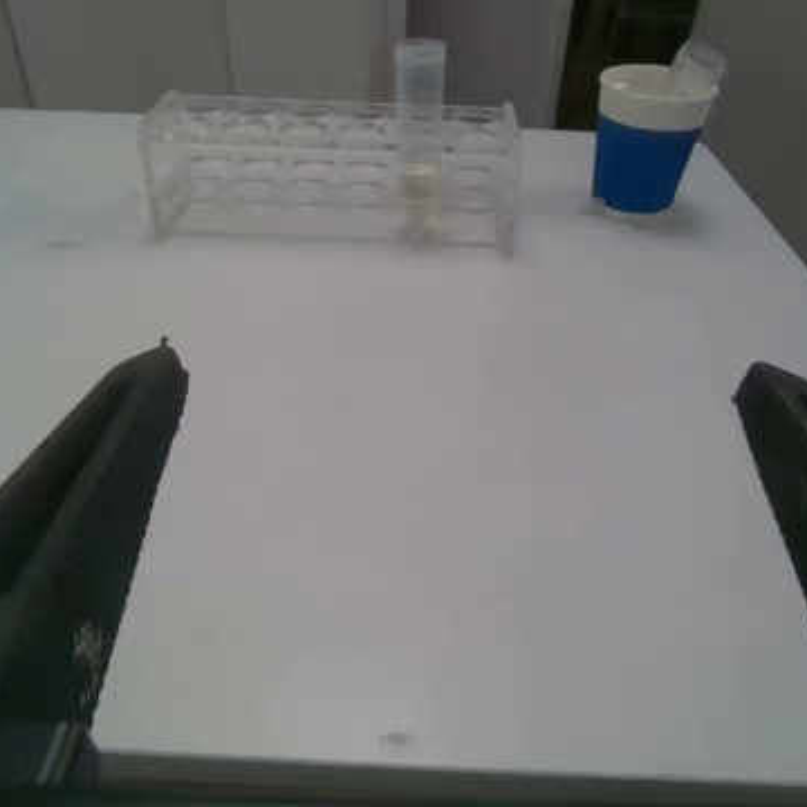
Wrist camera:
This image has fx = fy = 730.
x, y, z in centimetres of the emptied graduated tube relative to the camera (x right, y down, z forward)? (1.0, -21.0, 42.4)
Locate the blue-and-white paper cup in 3D relative to the camera. Output x, y, z in centimetres, where the axes are x right, y down, z forward. (16.5, -19.8, 46.3)
